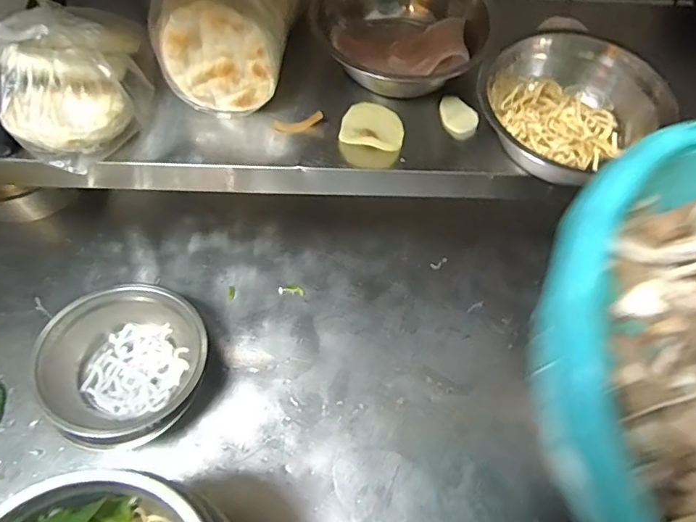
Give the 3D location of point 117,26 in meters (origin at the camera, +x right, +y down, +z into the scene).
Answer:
(-0.236, -0.241, 0.544)

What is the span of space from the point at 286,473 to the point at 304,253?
314 mm

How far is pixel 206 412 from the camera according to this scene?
697 mm

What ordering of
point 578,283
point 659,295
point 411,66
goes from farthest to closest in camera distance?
point 411,66 > point 659,295 > point 578,283

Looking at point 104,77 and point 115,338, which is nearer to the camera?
point 104,77

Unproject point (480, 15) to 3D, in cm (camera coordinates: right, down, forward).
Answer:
(13.7, -25.3, 52.5)

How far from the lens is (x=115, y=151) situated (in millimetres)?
516

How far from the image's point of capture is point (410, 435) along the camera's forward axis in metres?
0.670

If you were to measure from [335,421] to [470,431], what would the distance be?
0.178 meters

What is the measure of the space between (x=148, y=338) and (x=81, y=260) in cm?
20.0

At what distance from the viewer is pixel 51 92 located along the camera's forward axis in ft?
1.588

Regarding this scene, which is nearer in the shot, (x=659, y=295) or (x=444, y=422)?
(x=659, y=295)

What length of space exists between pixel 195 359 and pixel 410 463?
0.994 ft

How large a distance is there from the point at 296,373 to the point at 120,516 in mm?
304

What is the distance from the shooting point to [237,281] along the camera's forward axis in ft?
2.561

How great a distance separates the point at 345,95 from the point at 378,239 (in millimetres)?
251

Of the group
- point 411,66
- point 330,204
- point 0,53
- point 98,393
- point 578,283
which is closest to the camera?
point 578,283

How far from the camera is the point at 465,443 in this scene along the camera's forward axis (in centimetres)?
66.7

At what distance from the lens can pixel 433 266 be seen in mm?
791

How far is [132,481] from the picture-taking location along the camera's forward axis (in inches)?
16.89

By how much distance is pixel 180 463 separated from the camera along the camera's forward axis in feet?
2.159

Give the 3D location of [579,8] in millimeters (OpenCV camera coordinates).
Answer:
(317, -345, 689)

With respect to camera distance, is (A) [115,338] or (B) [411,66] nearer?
(B) [411,66]
